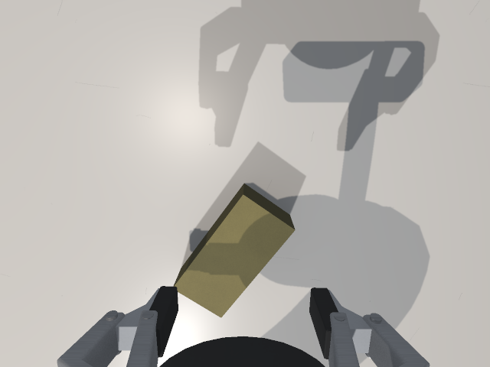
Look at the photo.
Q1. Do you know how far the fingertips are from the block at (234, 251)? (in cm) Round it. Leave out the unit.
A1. 4

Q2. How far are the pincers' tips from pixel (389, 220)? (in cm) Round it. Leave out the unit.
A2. 12

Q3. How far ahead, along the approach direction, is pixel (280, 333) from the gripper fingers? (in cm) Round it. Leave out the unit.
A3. 6

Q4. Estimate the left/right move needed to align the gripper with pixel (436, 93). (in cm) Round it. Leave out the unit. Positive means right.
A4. 12

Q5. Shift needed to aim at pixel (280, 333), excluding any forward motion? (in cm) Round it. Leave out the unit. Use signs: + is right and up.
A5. (3, -8)

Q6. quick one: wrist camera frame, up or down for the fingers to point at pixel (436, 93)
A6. up

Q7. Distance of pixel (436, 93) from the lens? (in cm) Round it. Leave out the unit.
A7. 17

